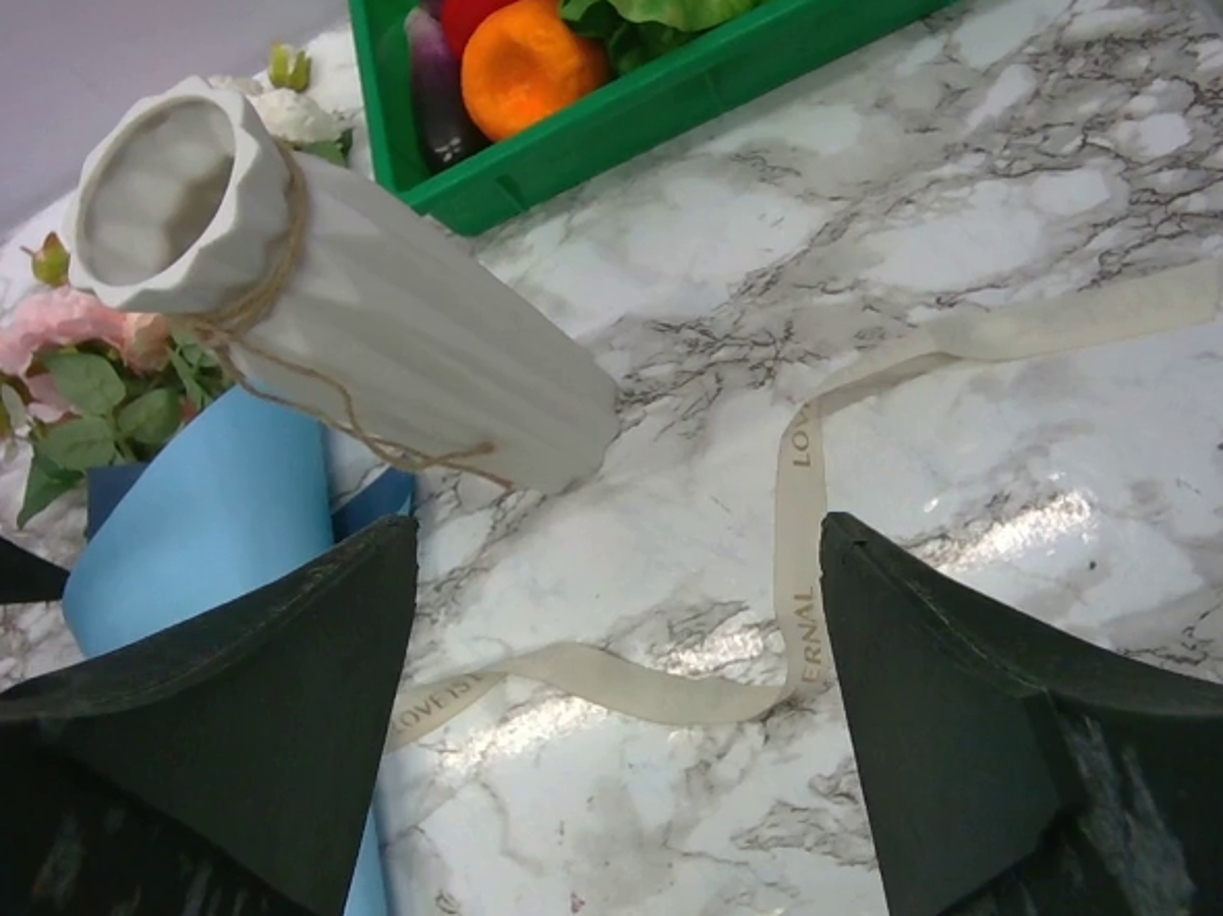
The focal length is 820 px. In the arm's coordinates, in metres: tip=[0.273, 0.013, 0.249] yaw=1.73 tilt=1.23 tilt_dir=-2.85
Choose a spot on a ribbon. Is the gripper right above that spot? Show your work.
Ribbon: at (975, 338)
Going straight down, the gripper lands at: (832, 632)
Offset right in the image ≈ 0.077 m
Offset up in the image ≈ 0.126 m
Image right, in the arm's axes = (cos(yaw), sin(yaw)) = (cos(1.73), sin(1.73)) = (-0.159, 0.987)
Image up, in the arm's axes = (-sin(yaw), cos(yaw)) = (-0.987, -0.159)
Move = offset right × image right + offset up × image up = 0.077 × (-0.159, 0.987) + 0.126 × (-0.987, -0.159) = (-0.137, 0.056) m
Target = tip + move = (0.273, 0.013) + (-0.137, 0.056) = (0.136, 0.069) m
Length of the move = √((-0.137)² + 0.056²) = 0.148 m
Lined up (within 0.02 m)? 0.148 ≥ 0.02, so no
